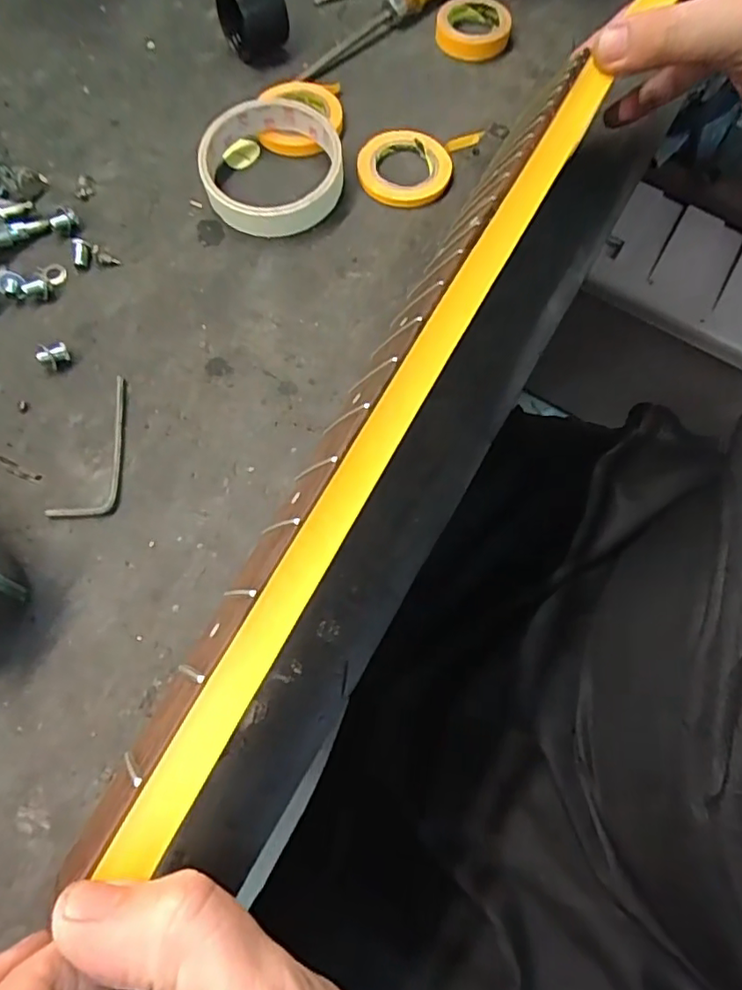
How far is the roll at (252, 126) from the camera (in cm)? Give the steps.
Opposite edges: (197, 166), (344, 166)
Real size ≈ 8.9 cm
Apparent size = 344 - 197 = 147 px
Focal length ≈ 590 px
Depth = focal length · real size / apparent size = 590 · 8.9 / 147 = 35.7 cm
